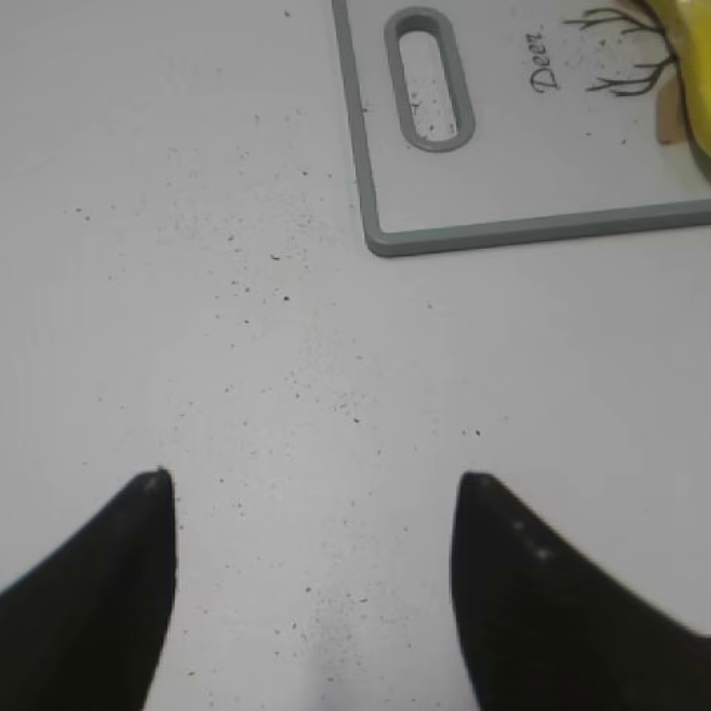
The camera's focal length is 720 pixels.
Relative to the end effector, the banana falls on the right.
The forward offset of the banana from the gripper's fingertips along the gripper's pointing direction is 306 millimeters.
